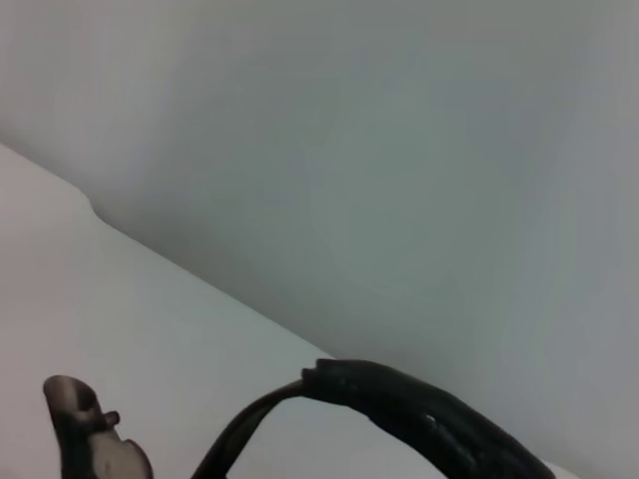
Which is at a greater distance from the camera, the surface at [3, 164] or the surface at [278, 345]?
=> the surface at [3, 164]
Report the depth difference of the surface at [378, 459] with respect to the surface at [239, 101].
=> approx. -14 cm
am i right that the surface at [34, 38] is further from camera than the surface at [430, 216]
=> yes
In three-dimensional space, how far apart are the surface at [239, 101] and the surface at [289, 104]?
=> approx. 4 cm
